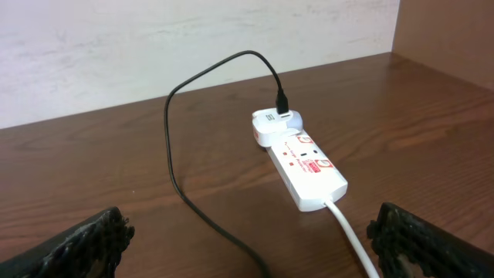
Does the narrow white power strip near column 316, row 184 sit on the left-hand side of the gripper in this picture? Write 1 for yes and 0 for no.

0

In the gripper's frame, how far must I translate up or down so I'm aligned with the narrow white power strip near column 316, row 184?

93mm down

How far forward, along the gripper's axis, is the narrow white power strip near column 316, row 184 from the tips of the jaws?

163mm

